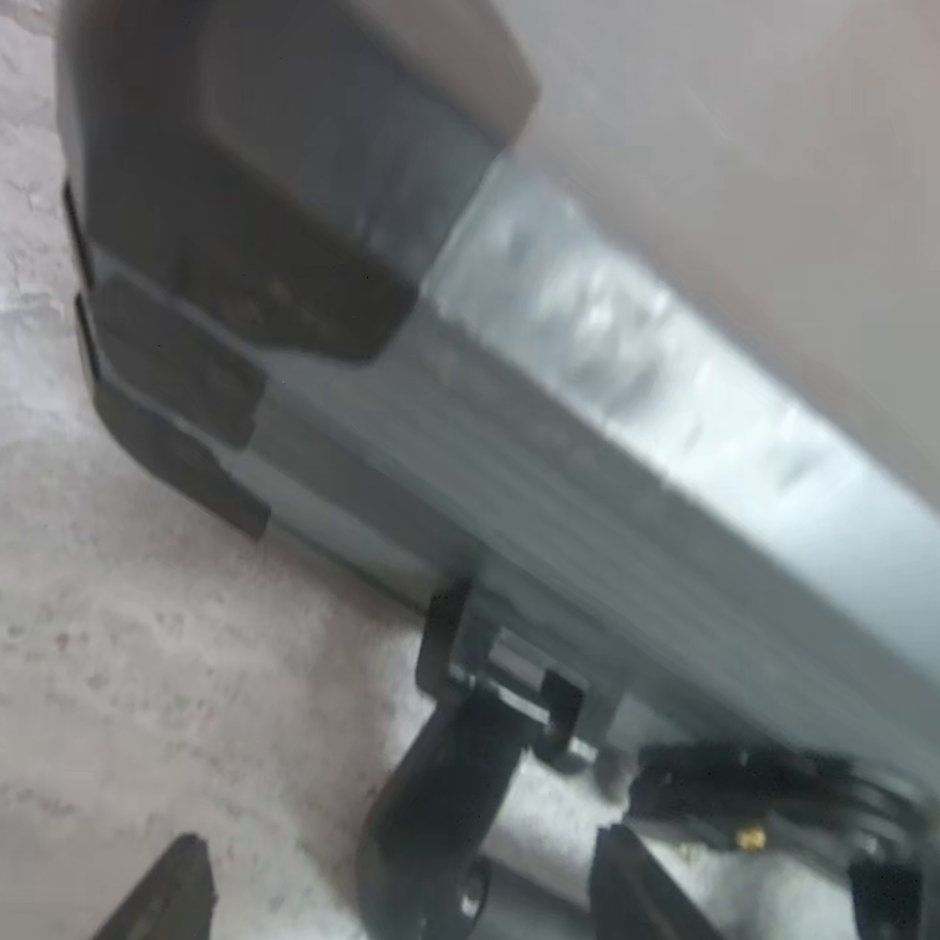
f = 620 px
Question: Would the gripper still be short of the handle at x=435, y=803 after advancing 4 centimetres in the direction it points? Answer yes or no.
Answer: no

